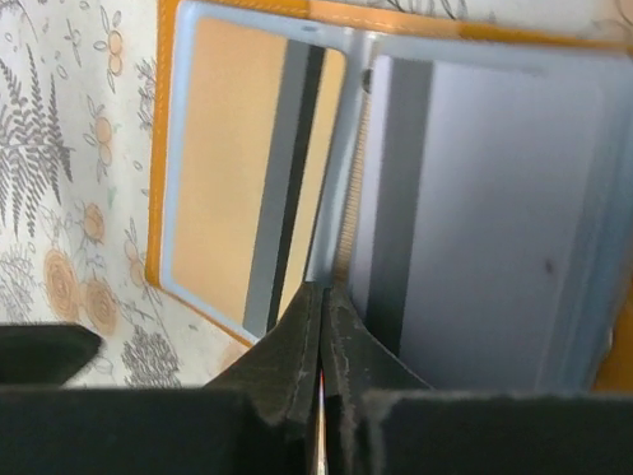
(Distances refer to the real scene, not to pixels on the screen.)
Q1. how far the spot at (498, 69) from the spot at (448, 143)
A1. 1.7cm

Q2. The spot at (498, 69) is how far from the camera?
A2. 10.2cm

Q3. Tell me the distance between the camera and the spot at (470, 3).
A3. 11.6cm

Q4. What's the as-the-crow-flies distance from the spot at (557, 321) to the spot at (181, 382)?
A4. 15.9cm

